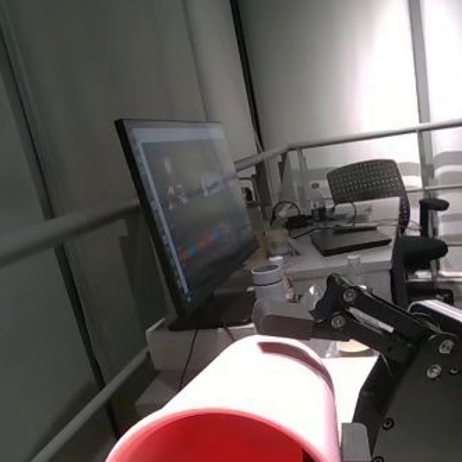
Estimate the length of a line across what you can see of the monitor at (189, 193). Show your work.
Real size ≈ 36.5 cm
Edges: (167, 122), (219, 285)
Size in the image = √((219 − 167)² + (285 − 122)²) = 171 px
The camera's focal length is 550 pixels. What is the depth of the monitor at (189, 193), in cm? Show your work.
Depth = focal length × real size / size in the image = 550 × 36.5 / 171 = 117.4 cm
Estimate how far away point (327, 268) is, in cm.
157.9
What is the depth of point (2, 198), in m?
1.16
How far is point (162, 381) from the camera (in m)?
1.24
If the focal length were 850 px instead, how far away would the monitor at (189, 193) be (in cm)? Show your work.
Depth = focal length × real size / size in the image = 850 × 36.5 / 171 = 181.4 cm
